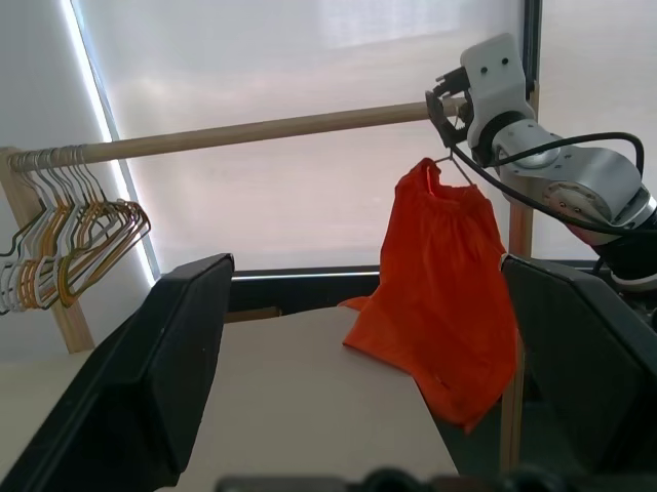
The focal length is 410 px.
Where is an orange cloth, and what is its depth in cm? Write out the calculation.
Pixel: (438, 320)
Edges: (409, 374), (491, 205)
Size in the image = √((491 − 409)² + (374 − 205)²) = 188 px
Actual size ≈ 25.9 cm
Distance from the camera = focal length × actual size ÷ size in the image = 410 × 25.9 ÷ 188 = 56.5 cm
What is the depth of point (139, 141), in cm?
62.2
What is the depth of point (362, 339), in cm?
58.7
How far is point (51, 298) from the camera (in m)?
0.545
